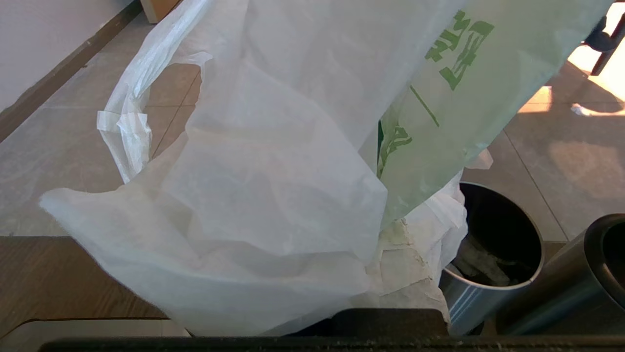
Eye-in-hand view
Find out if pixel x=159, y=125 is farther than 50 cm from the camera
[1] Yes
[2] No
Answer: 1
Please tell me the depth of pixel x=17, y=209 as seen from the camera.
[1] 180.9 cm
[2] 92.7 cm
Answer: 2
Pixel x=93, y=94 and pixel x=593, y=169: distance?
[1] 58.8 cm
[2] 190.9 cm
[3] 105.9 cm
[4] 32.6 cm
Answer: 2
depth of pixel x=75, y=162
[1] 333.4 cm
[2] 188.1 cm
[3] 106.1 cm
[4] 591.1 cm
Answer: 3
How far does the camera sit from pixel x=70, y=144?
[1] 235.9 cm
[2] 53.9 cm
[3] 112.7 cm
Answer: 3
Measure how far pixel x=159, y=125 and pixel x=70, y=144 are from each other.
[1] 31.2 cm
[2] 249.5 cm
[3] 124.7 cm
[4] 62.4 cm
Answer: 1
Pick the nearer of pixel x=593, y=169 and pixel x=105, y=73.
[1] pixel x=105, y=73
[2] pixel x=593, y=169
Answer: 2
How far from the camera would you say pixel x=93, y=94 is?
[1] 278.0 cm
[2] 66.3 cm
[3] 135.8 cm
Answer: 3
